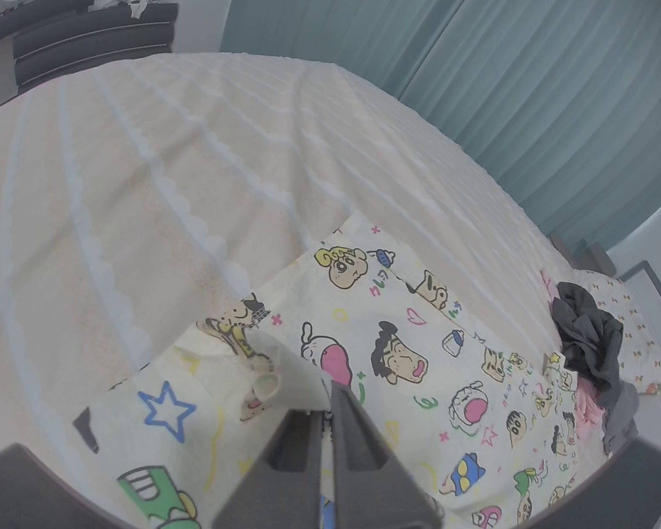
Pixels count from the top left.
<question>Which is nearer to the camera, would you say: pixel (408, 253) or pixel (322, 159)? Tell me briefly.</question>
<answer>Between pixel (408, 253) and pixel (322, 159), the lens is nearest to pixel (408, 253).</answer>
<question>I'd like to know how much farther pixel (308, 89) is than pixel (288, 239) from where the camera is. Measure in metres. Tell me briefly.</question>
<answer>From the camera, pixel (308, 89) is more distant than pixel (288, 239) by 0.28 meters.</answer>
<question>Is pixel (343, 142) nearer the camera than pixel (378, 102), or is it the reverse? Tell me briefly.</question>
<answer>Out of pixel (343, 142) and pixel (378, 102), closest to the camera is pixel (343, 142).</answer>
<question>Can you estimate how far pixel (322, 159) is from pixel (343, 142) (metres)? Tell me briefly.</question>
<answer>The estimated distance from pixel (322, 159) to pixel (343, 142) is 0.10 meters.</answer>
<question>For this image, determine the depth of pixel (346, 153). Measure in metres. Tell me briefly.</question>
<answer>Relative to the camera, pixel (346, 153) sits at a depth of 0.32 meters.</answer>
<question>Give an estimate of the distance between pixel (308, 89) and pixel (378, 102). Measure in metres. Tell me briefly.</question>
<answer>The distance from pixel (308, 89) to pixel (378, 102) is 0.35 meters.</answer>
